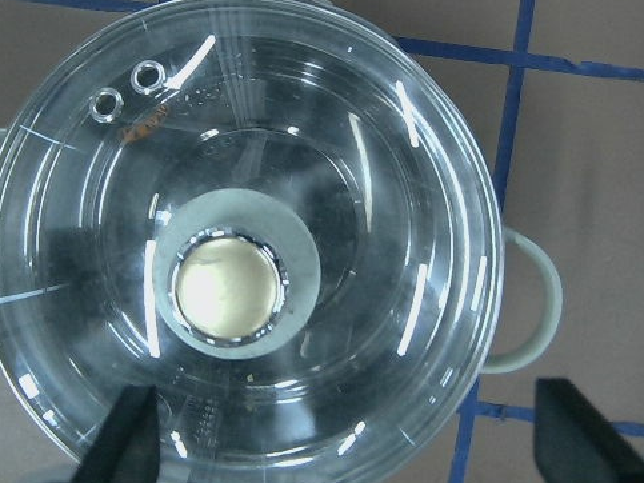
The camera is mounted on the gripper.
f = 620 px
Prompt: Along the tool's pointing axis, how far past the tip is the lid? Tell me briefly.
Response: I'd say 7.1 centimetres.

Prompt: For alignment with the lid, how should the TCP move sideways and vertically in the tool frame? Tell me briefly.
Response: It needs 3.3 centimetres left and 3.3 centimetres up.

